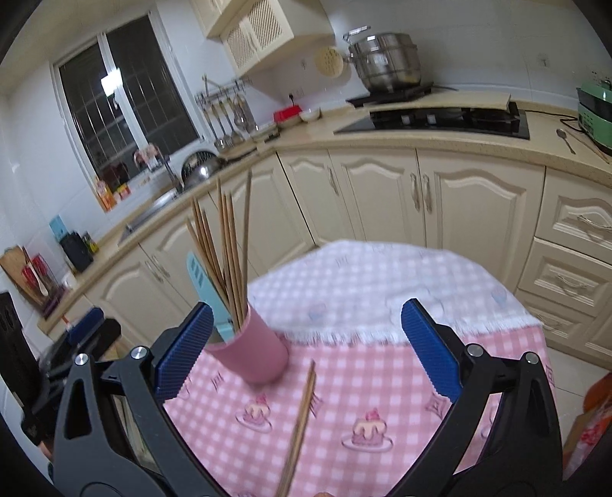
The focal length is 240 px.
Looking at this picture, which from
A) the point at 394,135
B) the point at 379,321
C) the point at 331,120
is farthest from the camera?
the point at 331,120

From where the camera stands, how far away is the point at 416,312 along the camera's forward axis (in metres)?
0.098

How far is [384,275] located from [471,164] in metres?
0.441

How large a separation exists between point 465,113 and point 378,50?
0.402m

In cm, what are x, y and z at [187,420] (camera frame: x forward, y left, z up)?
(23.7, 18.2, -27.9)

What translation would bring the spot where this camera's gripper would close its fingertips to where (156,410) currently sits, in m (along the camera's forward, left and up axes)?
(-0.089, 0.042, -0.010)

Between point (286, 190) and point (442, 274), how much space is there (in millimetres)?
1127

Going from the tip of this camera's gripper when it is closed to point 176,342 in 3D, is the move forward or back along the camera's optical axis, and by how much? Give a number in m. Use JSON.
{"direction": "back", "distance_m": 0.055}

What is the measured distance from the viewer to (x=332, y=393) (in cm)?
23.7

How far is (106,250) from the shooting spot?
965mm

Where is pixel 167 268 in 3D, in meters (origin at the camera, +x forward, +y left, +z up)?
(1.005, 0.690, -0.162)

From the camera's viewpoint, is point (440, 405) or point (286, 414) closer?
point (440, 405)

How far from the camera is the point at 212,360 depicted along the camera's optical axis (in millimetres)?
330

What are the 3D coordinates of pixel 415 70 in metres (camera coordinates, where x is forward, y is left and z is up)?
(0.687, -0.420, 0.645)

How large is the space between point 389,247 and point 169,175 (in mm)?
1408

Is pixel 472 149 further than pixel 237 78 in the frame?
No

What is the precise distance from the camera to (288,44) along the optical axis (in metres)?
1.005

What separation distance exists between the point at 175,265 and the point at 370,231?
95.2 centimetres

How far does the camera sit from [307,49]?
48.27 inches

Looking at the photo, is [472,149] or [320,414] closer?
[320,414]

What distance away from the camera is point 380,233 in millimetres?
1010

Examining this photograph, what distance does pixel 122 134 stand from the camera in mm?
1152

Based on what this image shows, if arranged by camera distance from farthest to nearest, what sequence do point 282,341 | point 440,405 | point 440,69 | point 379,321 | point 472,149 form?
1. point 440,69
2. point 472,149
3. point 282,341
4. point 379,321
5. point 440,405

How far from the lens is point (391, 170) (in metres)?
0.754

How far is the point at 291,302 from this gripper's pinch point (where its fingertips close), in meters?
0.266

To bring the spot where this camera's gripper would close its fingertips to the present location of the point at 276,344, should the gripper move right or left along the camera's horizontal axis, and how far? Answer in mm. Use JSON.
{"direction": "left", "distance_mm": 42}

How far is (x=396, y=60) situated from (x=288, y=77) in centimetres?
112.5
